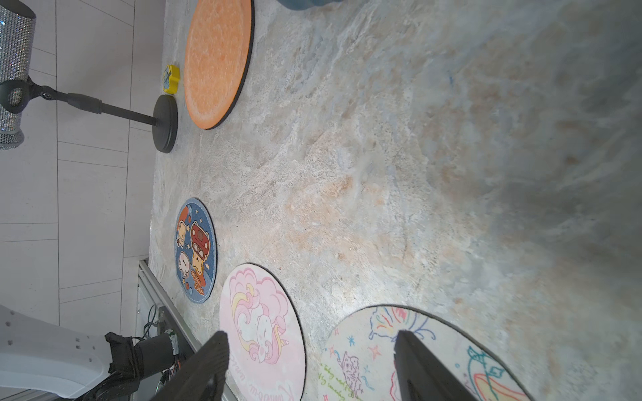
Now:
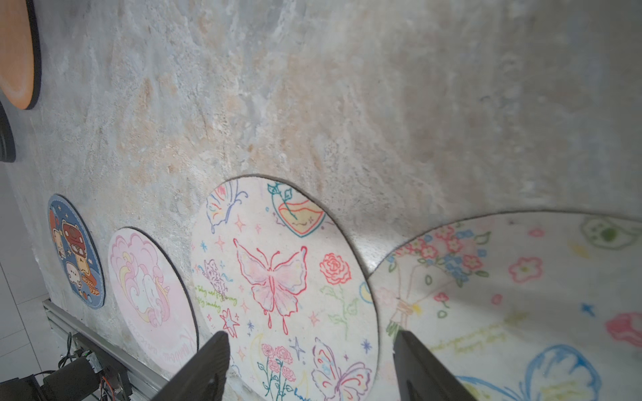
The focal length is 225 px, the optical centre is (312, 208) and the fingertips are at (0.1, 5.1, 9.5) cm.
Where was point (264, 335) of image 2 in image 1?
out of view
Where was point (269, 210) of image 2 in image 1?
[460, 368]
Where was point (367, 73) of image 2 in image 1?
out of view
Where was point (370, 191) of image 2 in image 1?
out of view
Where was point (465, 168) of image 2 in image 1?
out of view
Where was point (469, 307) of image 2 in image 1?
out of view
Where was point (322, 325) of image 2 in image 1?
out of view
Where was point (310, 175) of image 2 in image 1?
[536, 372]
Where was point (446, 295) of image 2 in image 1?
out of view
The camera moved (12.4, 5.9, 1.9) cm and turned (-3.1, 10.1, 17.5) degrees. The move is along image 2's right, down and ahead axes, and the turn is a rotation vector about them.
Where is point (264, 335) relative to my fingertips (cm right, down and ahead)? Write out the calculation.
Same point in image 1: out of view, so can't triangulate
Estimated depth ≈ 18.6 cm
Right of the camera ≈ -4.0 cm
Down from the camera ≈ 9.7 cm
Offset = (right, down, depth) - fingertips = (-4.0, 9.7, 18.6) - (0.1, 5.1, 9.5) = (-4.1, 4.6, 9.1) cm
Between the fingers? no
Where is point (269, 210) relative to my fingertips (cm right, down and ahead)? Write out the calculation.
Same point in image 1: (460, 368)
Lens distortion: small
Corrected for the turn = (460, 368) rotated by (3.1, -10.1, -17.5) degrees = (439, 296)
Parallax in x = 439 - 269 = 170 px
Pixels from centre = 439 - 312 = 127 px
Depth = (focal length × move right - pixels from centre × move ahead) / parallax = (225 × 12.4 - 127 × 1.9) / 170 = (2790 - 241.3) / 170 = 2548.7 / 170 = 15.0 cm
Right of the camera = (x - centre x) × depth / focal length = (269 - 312) × 15.0 / 225 = -2.9 cm
Down from the camera = (y - centre y) × depth / focal length = (210 - 208) × 15.0 / 225 = 0.1 cm
Offset = (right, down, depth) - fingertips = (-2.9, 0.1, 15.0) - (0.1, 5.1, 9.5) = (-3.0, -5.0, 5.5) cm
Between the fingers? no
